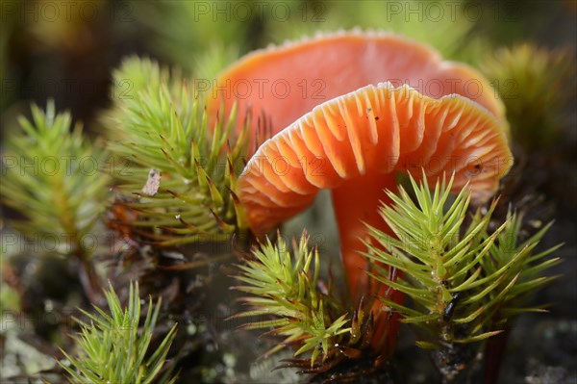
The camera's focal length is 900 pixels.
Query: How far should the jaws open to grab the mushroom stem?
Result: Something like 5 mm.
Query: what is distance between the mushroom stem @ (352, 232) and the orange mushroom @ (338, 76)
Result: Roughly 18 mm in a straight line.
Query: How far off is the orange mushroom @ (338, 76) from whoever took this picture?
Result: Somewhere near 98 mm.
